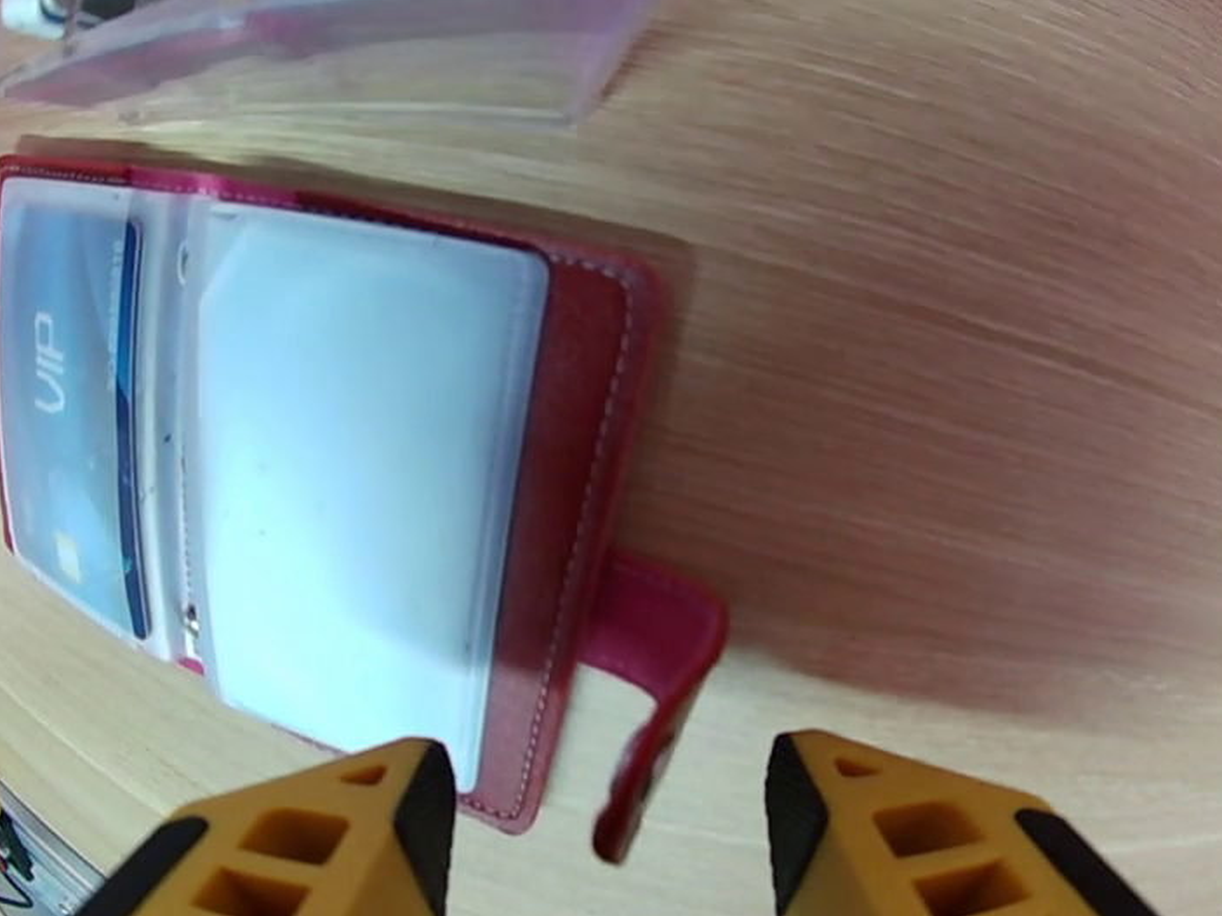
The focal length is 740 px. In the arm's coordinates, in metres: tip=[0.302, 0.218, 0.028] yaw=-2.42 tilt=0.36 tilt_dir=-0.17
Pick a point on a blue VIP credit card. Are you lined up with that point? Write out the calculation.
Blue VIP credit card: at (66, 270)
Going straight down, the gripper lands at: (639, 710)
Error right in the image: about -0.109 m
Error up in the image: about 0.072 m
Image right, in the arm's axes = (cos(yaw), sin(yaw)) = (cos(-2.42), sin(-2.42)) = (-0.751, -0.661)
Image up, in the arm's axes = (-sin(yaw), cos(yaw)) = (0.661, -0.751)
Move = error right * image right + error up * image up = -0.109 * (-0.751, -0.661) + 0.072 * (0.661, -0.751) = (0.129, 0.018) m
Target = tip + move = (0.302, 0.218) + (0.129, 0.018) = (0.431, 0.236) m
Distance to move = sqrt(0.129^2 + 0.018^2) = 0.130 m
Lined up (within 0.02 m)? 0.130 >= 0.02, so no
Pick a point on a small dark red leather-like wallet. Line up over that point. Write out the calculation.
Small dark red leather-like wallet: at (174, 244)
Going straight down, the gripper lands at: (639, 710)
Error right in the image: about -0.078 m
Error up in the image: about 0.072 m
Image right, in the arm's axes = (cos(yaw), sin(yaw)) = (cos(-2.42), sin(-2.42)) = (-0.751, -0.661)
Image up, in the arm's axes = (-sin(yaw), cos(yaw)) = (0.661, -0.751)
Move = error right * image right + error up * image up = -0.078 * (-0.751, -0.661) + 0.072 * (0.661, -0.751) = (0.106, -0.003) m
Target = tip + move = (0.302, 0.218) + (0.106, -0.003) = (0.408, 0.215) m
Distance to move = sqrt(0.106^2 + (-0.003)^2) = 0.106 m
Already lined up (within 0.02 m)? 0.106 >= 0.02, so no
